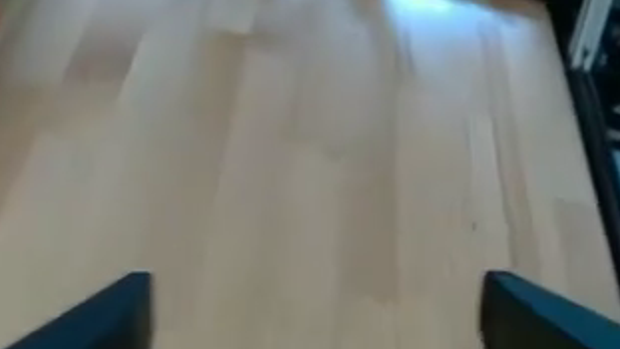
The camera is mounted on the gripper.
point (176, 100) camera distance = 20.4 inches.
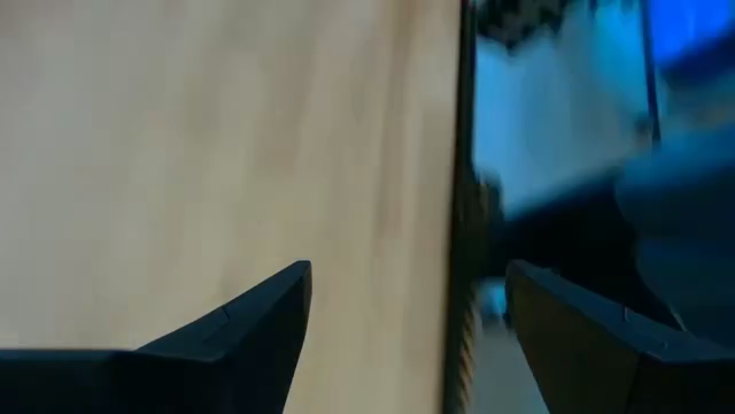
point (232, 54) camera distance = 15.5 inches.
